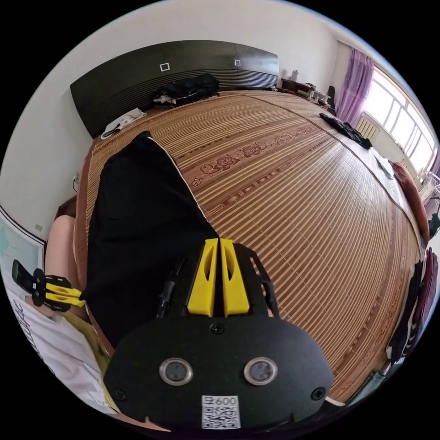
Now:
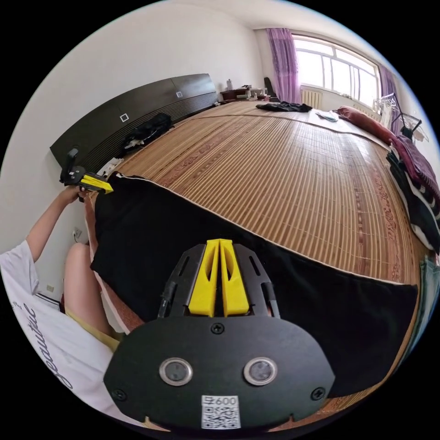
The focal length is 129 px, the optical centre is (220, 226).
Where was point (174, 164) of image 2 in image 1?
[203, 154]
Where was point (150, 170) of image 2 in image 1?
[169, 148]
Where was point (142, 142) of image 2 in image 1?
[174, 102]
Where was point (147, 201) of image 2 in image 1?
[149, 212]
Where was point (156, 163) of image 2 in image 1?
[181, 140]
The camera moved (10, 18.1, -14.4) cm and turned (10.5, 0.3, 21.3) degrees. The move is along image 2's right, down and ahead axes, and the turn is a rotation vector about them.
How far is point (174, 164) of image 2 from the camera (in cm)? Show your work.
In image 1: (203, 154)
Lens distortion: too large to triangulate
Estimated depth ≈ 59.1 cm
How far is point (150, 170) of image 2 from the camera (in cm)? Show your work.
In image 1: (169, 148)
Lens distortion: too large to triangulate
Estimated depth ≈ 62.9 cm
